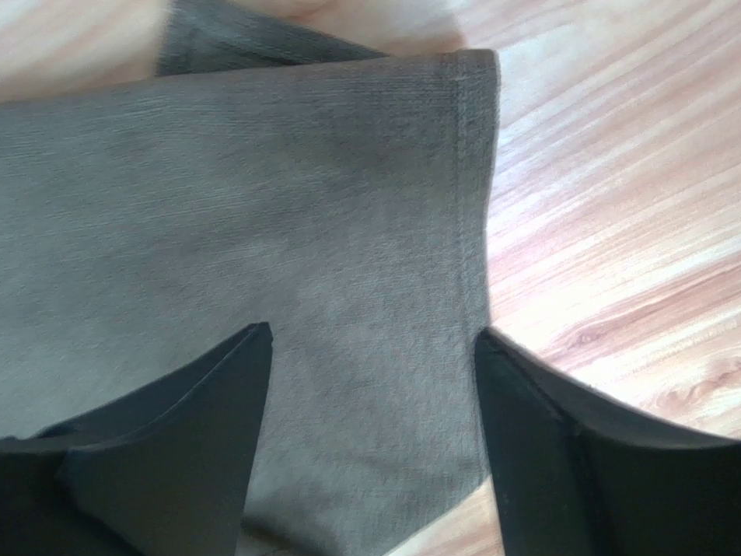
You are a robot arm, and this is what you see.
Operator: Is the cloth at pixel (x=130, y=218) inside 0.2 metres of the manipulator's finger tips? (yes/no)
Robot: yes
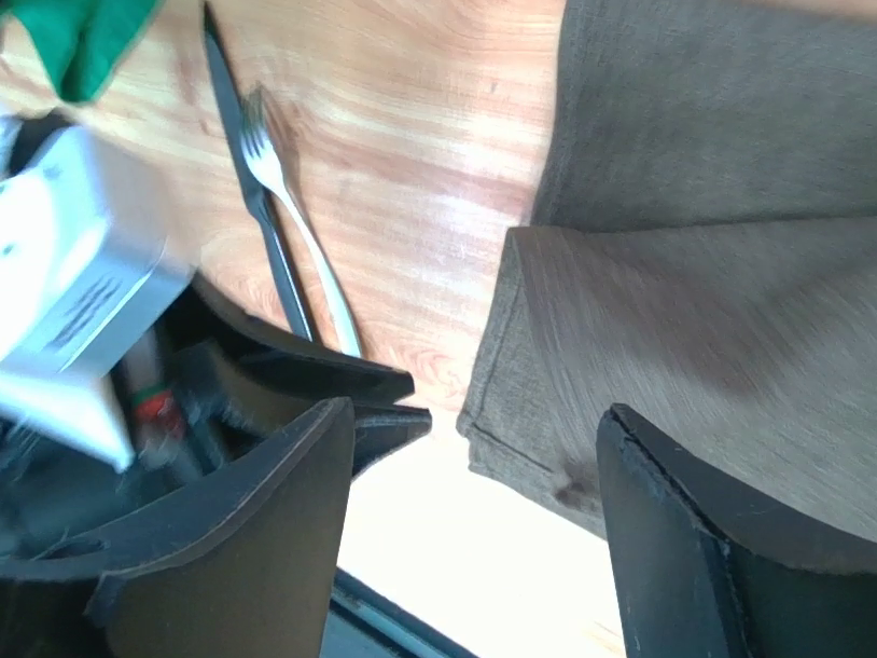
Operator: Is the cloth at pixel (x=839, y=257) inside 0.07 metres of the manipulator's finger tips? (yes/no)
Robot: no
